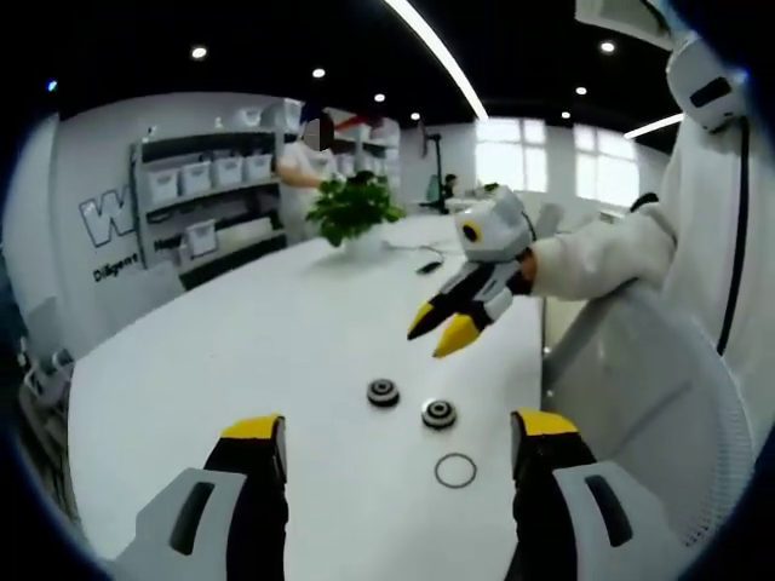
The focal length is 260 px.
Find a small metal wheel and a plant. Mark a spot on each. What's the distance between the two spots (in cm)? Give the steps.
Small metal wheel: at (383, 393), depth ≈ 31.8 cm
Plant: at (351, 206), depth ≈ 81.8 cm
Offset in the image plane ≈ 45.0 cm
Depth offset = 81.8 - 31.8 = 50.0 cm
Straight-line distance = √(offset in the image plane² + depth offset²) = √(45.0² + 50.0²) = 67.3 cm
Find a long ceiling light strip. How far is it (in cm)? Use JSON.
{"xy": [466, 87], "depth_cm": 268.8}
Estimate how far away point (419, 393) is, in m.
0.336
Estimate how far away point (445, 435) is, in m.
0.269
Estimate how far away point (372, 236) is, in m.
0.915
